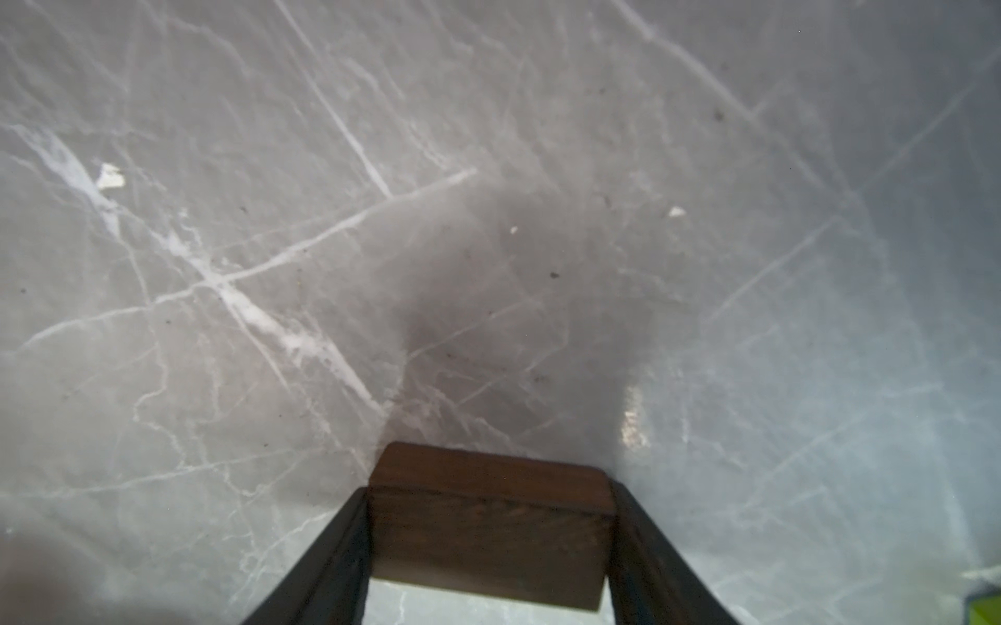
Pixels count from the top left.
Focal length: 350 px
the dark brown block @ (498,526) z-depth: 8.4 centimetres
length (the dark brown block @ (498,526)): 5.8 centimetres
